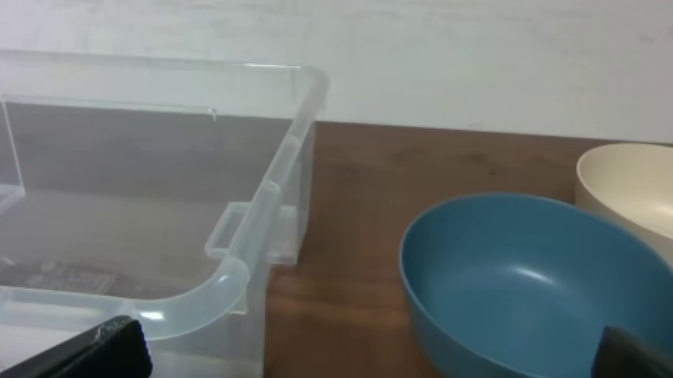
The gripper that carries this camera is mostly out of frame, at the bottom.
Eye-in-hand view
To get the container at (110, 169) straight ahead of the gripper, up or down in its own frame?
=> down
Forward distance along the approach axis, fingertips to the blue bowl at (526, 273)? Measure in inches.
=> 8.9 inches
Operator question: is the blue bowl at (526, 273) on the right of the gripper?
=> yes
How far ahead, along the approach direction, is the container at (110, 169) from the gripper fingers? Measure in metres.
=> 0.324 metres
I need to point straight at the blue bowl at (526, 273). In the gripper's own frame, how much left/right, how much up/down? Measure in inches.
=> 4.8 inches right and 5.3 inches down
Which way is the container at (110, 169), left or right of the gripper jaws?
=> left
